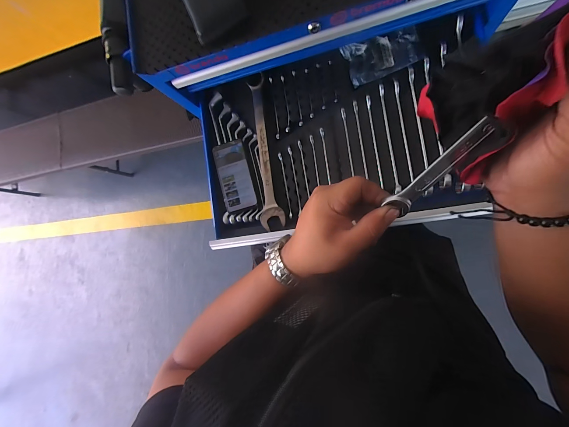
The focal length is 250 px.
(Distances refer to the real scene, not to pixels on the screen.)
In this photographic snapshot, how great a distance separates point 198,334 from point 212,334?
25 mm

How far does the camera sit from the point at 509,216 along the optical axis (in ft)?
0.671

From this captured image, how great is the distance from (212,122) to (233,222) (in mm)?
244

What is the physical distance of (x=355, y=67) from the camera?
51.8cm

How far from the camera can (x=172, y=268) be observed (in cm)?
157.9

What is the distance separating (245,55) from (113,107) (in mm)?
1109

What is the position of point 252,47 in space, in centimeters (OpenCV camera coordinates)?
(-5.5, -28.9, 43.6)

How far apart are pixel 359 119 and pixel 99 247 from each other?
6.338 ft

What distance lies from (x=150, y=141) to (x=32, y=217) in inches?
55.49

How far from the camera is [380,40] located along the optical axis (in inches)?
19.80

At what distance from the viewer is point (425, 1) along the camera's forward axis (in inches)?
15.22

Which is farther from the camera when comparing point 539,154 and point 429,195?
point 429,195

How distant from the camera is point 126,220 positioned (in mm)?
1639

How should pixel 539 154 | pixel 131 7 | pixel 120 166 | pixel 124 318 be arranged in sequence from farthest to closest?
pixel 124 318 > pixel 120 166 > pixel 131 7 > pixel 539 154

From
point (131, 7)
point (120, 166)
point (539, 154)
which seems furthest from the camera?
point (120, 166)

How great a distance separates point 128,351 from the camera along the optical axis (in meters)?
1.670

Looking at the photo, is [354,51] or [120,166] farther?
[120,166]

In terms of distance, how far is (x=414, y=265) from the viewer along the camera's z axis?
0.461m

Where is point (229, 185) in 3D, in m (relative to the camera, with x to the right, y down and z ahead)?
(-0.126, -0.063, 0.571)

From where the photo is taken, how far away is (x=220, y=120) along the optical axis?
589mm

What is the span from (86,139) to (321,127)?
1.301 meters

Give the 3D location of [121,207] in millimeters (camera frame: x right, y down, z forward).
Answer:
(-1101, -40, 1691)

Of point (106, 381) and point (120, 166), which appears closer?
point (120, 166)
